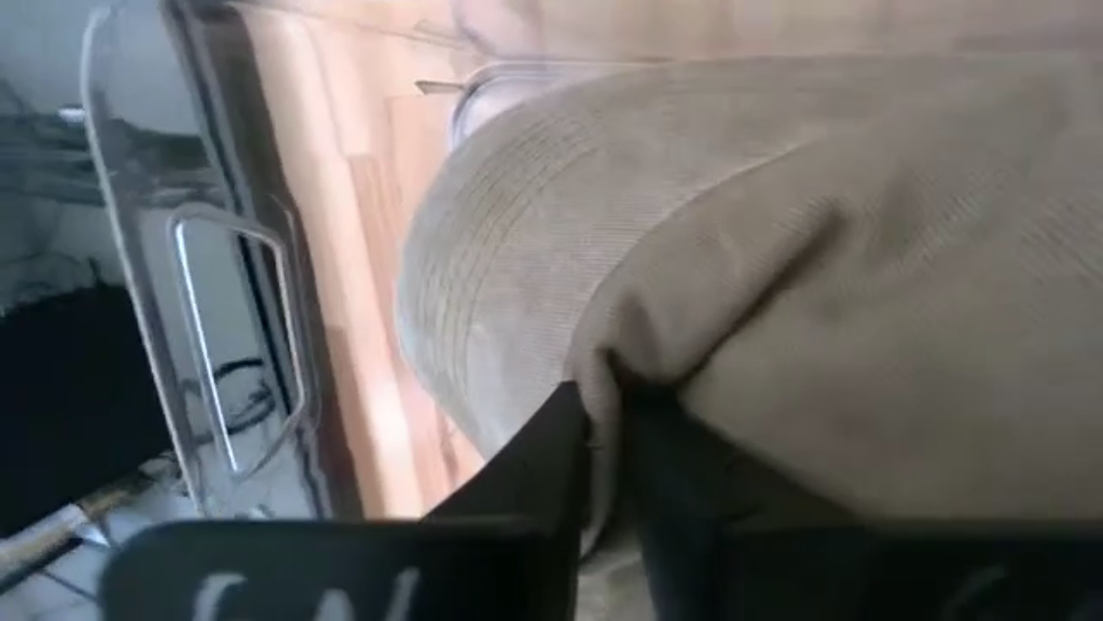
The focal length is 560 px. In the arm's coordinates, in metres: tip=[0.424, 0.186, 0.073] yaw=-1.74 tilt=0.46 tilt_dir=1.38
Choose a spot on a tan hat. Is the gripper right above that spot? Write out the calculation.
Tan hat: at (828, 295)
Spot straight below the gripper: (707, 293)
Error right in the image ≈ 0.036 m
Error up in the image ≈ 0.027 m
Image right, in the arm's axes = (cos(yaw), sin(yaw)) = (cos(-1.74), sin(-1.74)) = (-0.168, -0.986)
Image up, in the arm's axes = (-sin(yaw), cos(yaw)) = (0.986, -0.168)
Move = error right · image right + error up · image up = 0.036 · (-0.168, -0.986) + 0.027 · (0.986, -0.168) = (0.021, -0.040) m
Target = tip + move = (0.424, 0.186) + (0.021, -0.040) = (0.445, 0.146) m
Length of the move = √(0.021² + (-0.040)²) = 0.045 m
Lined up (within 0.02 m)? 0.045 ≥ 0.02, so no
